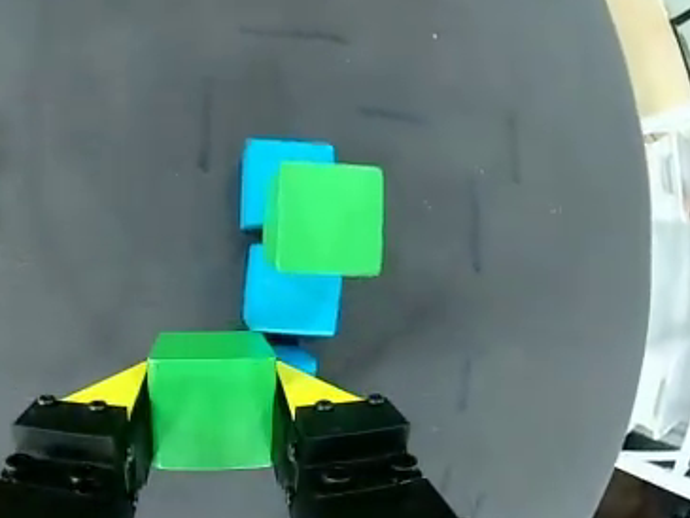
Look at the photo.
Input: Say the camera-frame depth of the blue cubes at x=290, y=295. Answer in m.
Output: Around 0.134 m.
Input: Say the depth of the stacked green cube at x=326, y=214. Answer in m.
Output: Around 0.107 m.
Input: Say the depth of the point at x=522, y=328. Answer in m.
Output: Around 0.207 m.
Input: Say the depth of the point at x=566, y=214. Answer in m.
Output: Around 0.219 m.
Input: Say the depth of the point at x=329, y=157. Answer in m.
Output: Around 0.139 m.
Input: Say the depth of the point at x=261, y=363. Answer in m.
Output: Around 0.088 m.
